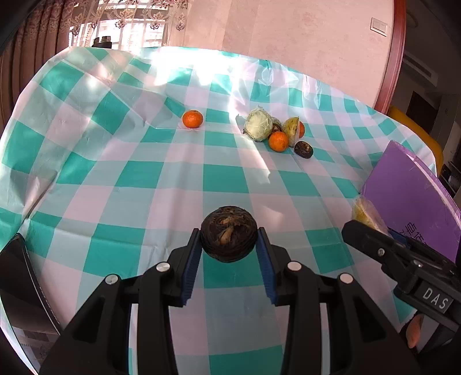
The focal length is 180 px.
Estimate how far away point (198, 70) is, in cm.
38.2
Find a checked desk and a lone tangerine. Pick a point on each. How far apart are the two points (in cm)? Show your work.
Checked desk: pixel (144, 179), depth ≈ 20.5 cm
Lone tangerine: pixel (192, 118), depth ≈ 31.7 cm
Gap across the image ≈ 12.8 cm
Depth gap = 31.7 − 20.5 = 11.2 cm
Distance = √(gap across the image² + depth gap²) = √(12.8² + 11.2²) = 17.0 cm
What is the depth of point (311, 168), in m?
0.297
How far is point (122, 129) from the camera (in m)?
0.253
